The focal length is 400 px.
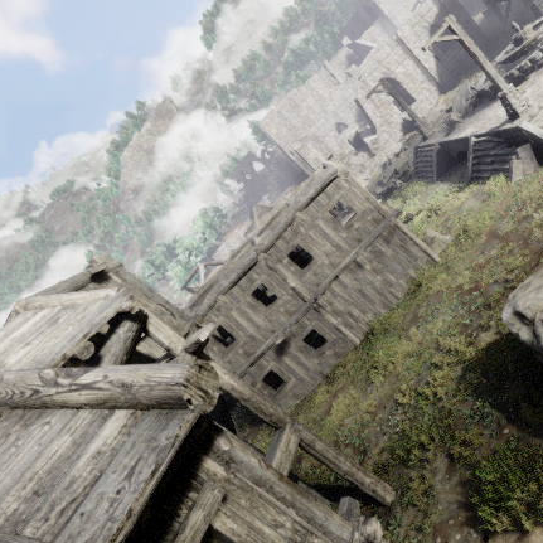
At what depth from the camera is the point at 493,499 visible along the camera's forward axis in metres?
6.95

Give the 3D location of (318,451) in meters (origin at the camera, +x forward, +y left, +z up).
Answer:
(8.84, -1.06, -3.93)

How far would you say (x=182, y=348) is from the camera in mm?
8374

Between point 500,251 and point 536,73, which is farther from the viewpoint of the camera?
point 536,73

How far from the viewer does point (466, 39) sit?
14.4 metres

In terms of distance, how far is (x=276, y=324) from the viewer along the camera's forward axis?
16214 millimetres

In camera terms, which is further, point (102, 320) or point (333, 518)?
point (102, 320)

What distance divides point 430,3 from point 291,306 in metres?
36.8

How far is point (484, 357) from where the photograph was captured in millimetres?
9806

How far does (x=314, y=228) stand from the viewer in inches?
602

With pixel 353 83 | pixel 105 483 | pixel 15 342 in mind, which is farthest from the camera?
pixel 353 83

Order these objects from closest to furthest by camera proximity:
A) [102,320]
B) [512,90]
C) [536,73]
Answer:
[102,320] < [512,90] < [536,73]

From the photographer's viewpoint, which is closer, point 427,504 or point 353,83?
point 427,504

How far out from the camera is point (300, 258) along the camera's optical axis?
21.2 m

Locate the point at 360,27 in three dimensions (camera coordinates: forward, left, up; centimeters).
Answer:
(7027, -1632, 4414)

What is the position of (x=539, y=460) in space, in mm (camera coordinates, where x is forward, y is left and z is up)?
(6840, -4853, -3412)

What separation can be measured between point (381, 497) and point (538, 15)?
2884cm

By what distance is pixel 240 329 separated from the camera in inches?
643

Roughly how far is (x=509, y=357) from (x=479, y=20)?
4896cm

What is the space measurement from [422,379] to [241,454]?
25.8 feet

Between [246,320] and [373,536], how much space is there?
446 inches

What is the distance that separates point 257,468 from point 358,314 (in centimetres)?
1136

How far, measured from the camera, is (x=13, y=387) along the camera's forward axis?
19.1 ft
